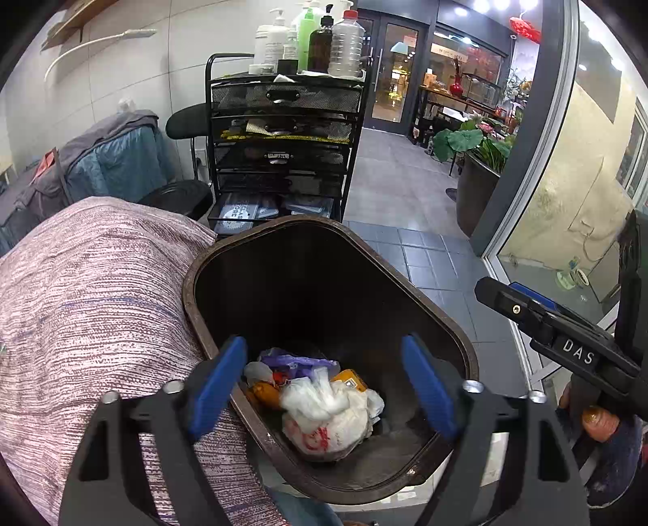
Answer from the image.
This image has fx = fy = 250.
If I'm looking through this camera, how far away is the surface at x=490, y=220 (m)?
It's about 1.196 meters away.

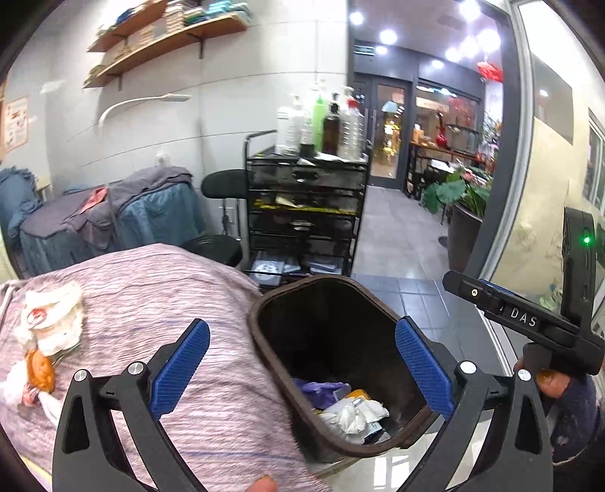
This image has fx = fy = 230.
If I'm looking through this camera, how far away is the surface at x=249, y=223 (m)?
It's about 0.707 meters away.

